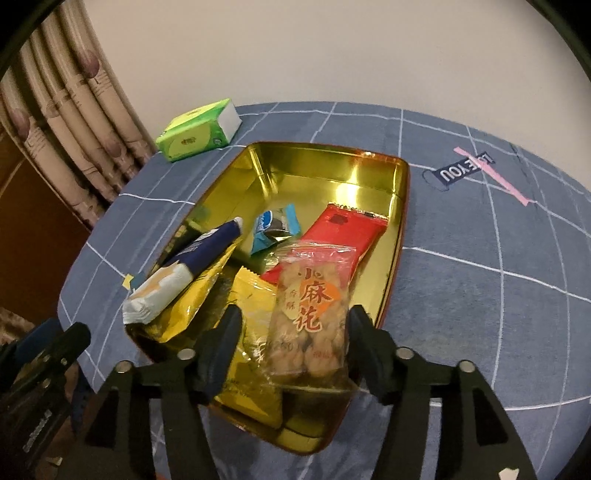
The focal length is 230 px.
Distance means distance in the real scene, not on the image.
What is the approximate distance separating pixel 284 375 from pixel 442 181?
256 millimetres

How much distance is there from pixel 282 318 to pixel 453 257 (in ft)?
0.534

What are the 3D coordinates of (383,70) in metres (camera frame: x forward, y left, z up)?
(0.274, -0.152, 0.308)

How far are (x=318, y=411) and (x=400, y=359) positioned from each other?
0.095 metres

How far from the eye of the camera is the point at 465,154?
0.770ft

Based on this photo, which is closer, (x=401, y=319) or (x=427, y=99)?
(x=401, y=319)

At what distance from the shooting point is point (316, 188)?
0.239m

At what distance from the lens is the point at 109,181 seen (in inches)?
23.29

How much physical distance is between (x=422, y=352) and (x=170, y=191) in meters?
0.370

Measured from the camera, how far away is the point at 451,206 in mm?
196

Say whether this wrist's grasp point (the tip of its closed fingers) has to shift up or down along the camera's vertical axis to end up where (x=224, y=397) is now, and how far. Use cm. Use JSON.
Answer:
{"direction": "down", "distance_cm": 5.2}

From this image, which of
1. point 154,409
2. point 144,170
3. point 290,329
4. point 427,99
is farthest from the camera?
point 144,170

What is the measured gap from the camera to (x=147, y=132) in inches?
25.51

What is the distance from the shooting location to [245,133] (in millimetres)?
348

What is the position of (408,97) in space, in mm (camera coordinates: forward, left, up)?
(295, -200, 270)

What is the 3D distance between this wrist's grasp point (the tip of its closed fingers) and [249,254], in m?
0.097

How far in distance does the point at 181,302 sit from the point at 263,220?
98mm

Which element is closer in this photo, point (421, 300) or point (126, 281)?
point (421, 300)

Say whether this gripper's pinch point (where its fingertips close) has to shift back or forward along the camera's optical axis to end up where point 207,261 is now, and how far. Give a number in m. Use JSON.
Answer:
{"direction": "forward", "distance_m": 0.027}

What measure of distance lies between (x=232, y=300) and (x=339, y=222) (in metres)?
0.109

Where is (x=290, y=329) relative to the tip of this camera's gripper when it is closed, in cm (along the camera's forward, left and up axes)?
(-2.1, 0.3, -0.3)

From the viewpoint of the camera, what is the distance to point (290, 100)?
397 mm

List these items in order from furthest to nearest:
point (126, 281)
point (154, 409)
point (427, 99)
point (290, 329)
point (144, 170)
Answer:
point (144, 170), point (427, 99), point (126, 281), point (154, 409), point (290, 329)

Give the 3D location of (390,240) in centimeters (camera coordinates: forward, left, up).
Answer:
(19.0, -8.6, 0.9)

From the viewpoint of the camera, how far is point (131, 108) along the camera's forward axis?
0.547 m

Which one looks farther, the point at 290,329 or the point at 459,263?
the point at 459,263

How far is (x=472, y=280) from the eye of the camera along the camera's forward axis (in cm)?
15.3
